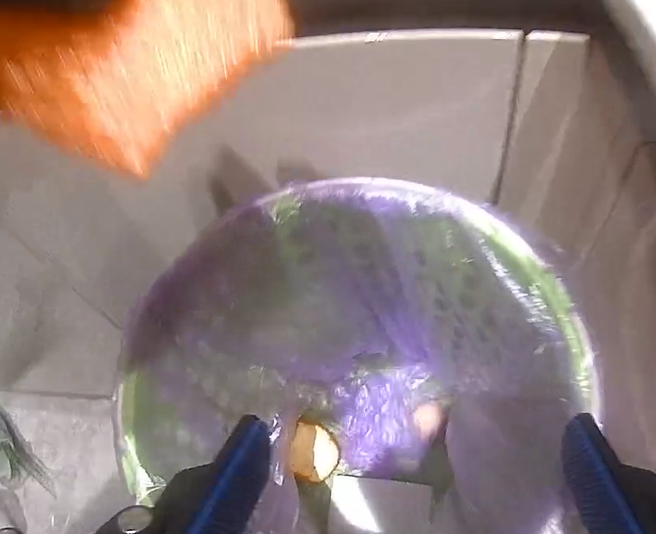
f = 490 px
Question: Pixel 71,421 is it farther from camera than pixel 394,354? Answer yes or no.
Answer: Yes.

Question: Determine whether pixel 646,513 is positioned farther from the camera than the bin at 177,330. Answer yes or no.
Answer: No.

